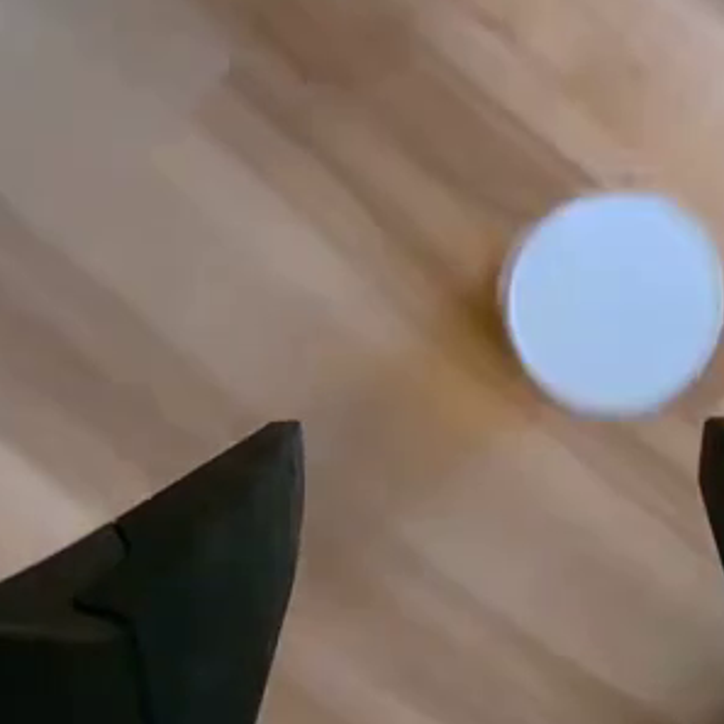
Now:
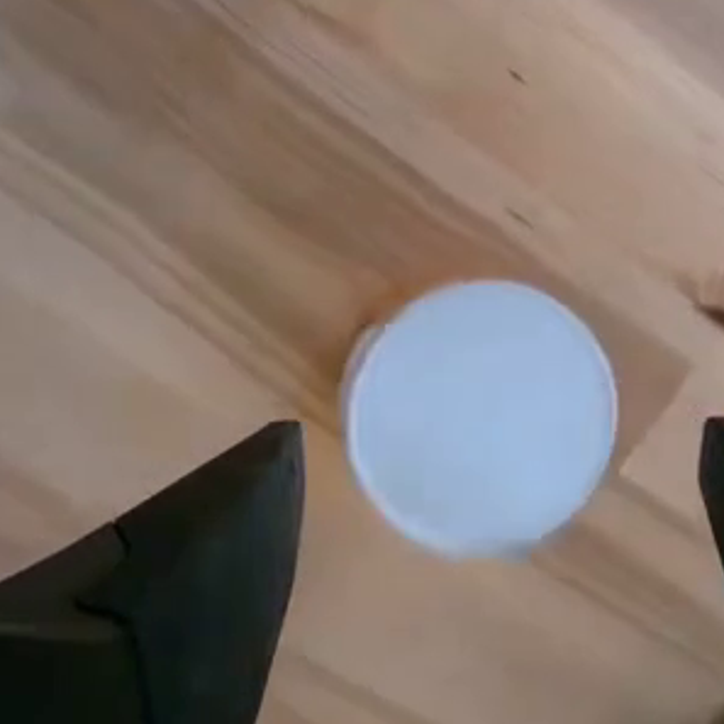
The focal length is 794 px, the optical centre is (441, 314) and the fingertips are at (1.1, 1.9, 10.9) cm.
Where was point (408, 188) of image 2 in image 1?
[541, 156]
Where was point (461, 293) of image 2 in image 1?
[593, 210]
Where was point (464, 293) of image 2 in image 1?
[596, 209]
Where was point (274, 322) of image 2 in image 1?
[420, 261]
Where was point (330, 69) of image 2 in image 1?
[485, 57]
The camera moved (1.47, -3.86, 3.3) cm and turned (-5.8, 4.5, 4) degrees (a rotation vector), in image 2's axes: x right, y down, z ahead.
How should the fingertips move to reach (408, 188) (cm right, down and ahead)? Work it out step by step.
Same point in image 1: (541, 156)
Lens distortion: small
With the camera's turn undone = (541, 156) rotated by (5.8, -4.5, -4) degrees = (466, 67)
Disparity in y = 67 - 188 = -121 px
Pixels from centre = 67 - 314 = -247 px
Depth = (focal length · move down - pixels from centre · move ahead) / disparity = (794 · (-3.86) - (-247) · 3.3) / (-121) = (-3064.84 - (-815.1)) / (-121) = -2249.74 / (-121) = 18.6 cm
Right of the camera = (x - centre x) · depth / focal length = (408 - 441) · 18.6 / 794 = -0.8 cm
Down from the camera = (y - centre y) · depth / focal length = (188 - 314) · 18.6 / 794 = -3.0 cm
Offset = (right, down, depth) - fingertips = (-0.8, -3.0, 18.6) - (1.1, 1.9, 10.9) = (-1.9, -4.9, 7.7) cm
Would closing now pinch that exact spot? no
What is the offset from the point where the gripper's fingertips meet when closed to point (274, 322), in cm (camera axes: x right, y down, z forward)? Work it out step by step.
Same point in image 1: (420, 261)
Lens distortion: small
With the camera's turn undone = (420, 261) rotated by (5.8, -4.5, -4) degrees = (350, 183)
Disparity in y = 183 - 322 = -139 px
Pixels from centre = 183 - 314 = -131 px
Depth = (focal length · move down - pixels from centre · move ahead) / disparity = (794 · (-3.86) - (-131) · 3.3) / (-139) = (-3064.84 - (-432.3)) / (-139) = -2632.54 / (-139) = 18.9 cm
Right of the camera = (x - centre x) · depth / focal length = (274 - 441) · 18.9 / 794 = -4.0 cm
Down from the camera = (y - centre y) · depth / focal length = (322 - 314) · 18.9 / 794 = 0.2 cm
Offset = (right, down, depth) - fingertips = (-4.0, 0.2, 18.9) - (1.1, 1.9, 10.9) = (-5.1, -1.7, 8.0) cm
Would closing now pinch that exact spot? no
